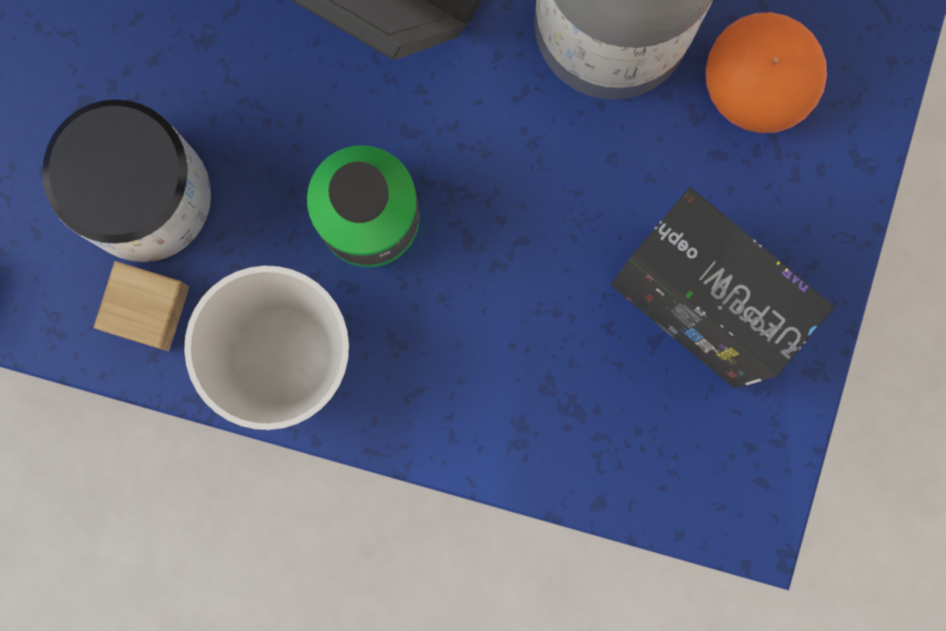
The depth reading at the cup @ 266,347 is 1.2 meters.
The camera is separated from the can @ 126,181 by 1.1 meters.
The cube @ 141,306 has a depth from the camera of 1.2 meters.
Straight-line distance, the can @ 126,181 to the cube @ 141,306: 0.1 meters.
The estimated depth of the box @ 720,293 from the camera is 1.1 meters.
